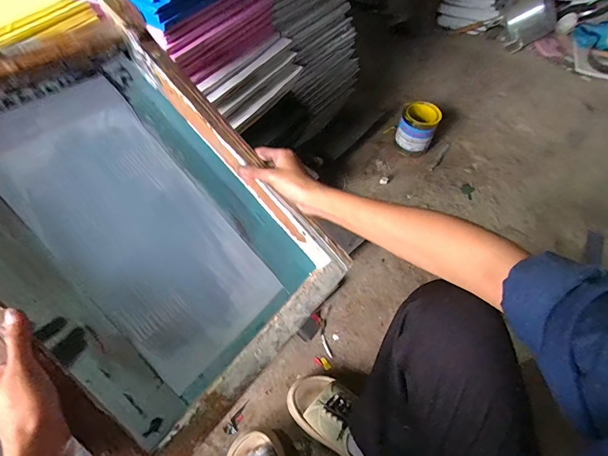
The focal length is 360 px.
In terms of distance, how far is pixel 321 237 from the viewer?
501mm

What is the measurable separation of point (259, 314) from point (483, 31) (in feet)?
5.657

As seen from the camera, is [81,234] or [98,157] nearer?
[81,234]

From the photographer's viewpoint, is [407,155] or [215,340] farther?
[407,155]

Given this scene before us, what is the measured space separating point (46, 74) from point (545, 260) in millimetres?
565

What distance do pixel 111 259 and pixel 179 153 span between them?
0.164 m

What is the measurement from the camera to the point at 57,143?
433mm

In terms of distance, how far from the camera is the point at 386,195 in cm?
100.8

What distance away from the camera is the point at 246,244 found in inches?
19.22

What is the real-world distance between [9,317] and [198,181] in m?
0.249

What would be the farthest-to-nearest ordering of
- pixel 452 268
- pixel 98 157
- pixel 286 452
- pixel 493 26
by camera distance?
pixel 493 26
pixel 286 452
pixel 98 157
pixel 452 268

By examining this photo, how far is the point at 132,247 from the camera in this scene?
0.427 metres

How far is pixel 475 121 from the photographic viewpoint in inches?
46.16

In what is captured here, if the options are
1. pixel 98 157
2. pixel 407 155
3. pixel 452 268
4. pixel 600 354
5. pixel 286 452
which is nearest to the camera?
pixel 600 354

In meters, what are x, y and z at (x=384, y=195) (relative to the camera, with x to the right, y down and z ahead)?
(0.227, -0.090, 1.008)

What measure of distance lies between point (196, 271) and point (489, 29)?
68.26 inches

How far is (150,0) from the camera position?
55.9cm

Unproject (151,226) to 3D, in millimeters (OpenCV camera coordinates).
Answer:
(-186, -1, 448)

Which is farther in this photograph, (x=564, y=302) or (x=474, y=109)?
(x=474, y=109)

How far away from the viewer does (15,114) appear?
0.426 m

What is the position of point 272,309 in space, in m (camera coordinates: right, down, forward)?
(-0.041, 0.107, 0.476)

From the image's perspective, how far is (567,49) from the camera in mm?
1498

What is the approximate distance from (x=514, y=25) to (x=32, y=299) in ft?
5.990
